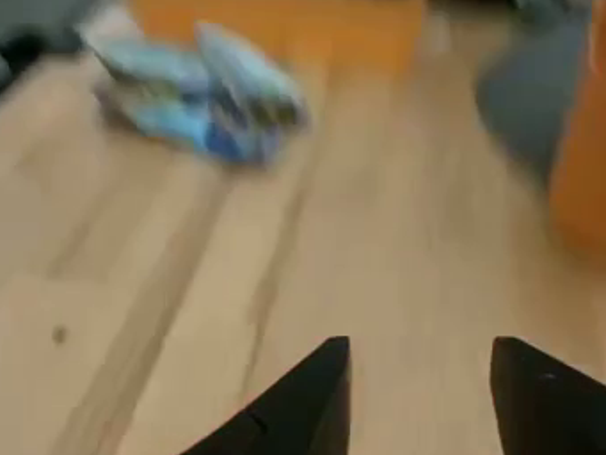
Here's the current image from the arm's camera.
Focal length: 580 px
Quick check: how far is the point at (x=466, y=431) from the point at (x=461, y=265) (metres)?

0.111m

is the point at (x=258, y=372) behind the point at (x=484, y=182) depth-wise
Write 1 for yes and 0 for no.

0

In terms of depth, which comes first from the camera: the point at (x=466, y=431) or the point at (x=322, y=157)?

the point at (x=466, y=431)

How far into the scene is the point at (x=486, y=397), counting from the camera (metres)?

0.278m

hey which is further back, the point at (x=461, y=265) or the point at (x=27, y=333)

the point at (x=461, y=265)

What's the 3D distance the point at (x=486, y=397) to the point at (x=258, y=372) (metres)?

0.115m

